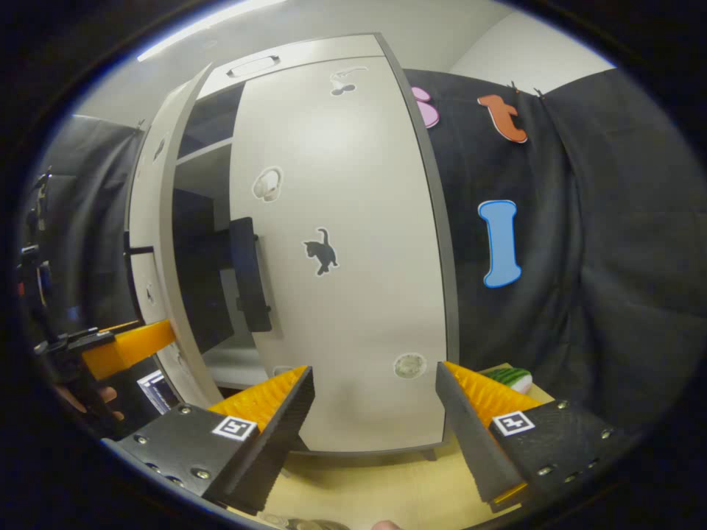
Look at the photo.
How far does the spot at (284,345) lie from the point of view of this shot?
0.278 m
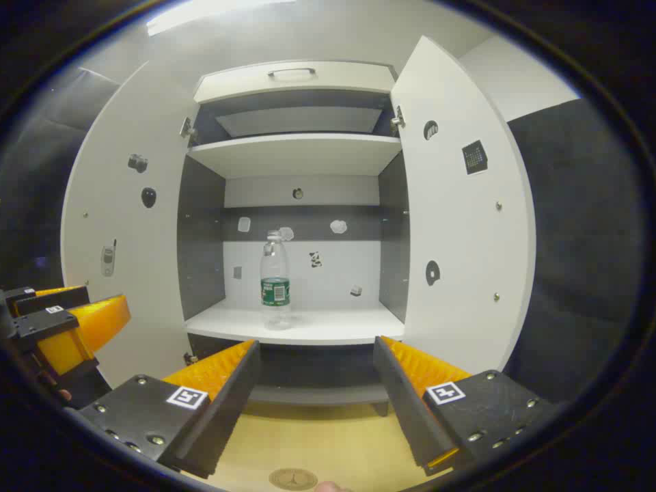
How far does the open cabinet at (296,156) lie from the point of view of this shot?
0.490 m
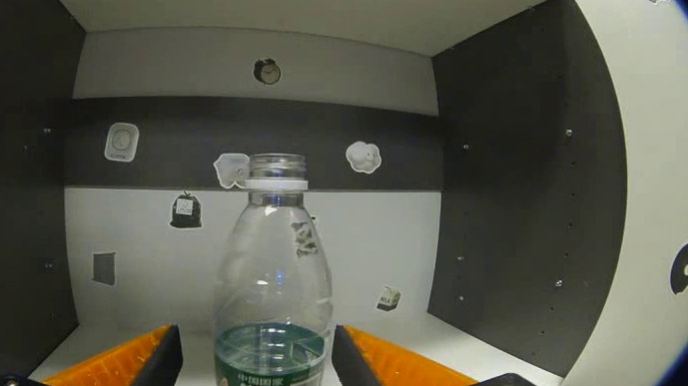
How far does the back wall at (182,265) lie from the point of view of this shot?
0.319 m
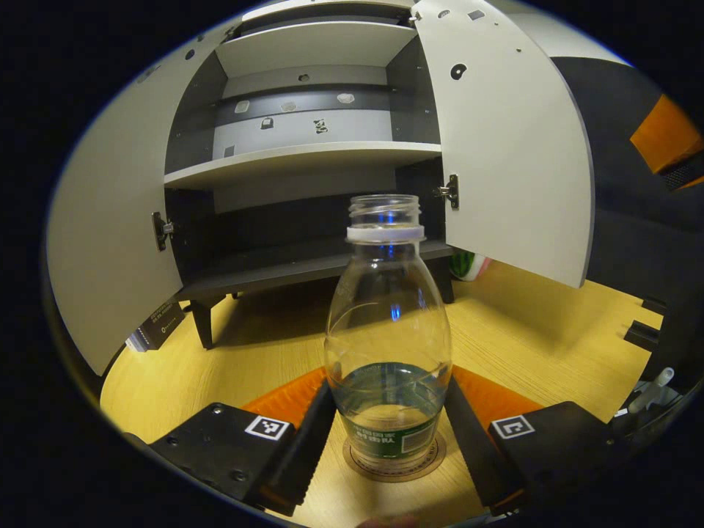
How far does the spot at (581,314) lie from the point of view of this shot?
0.276 m
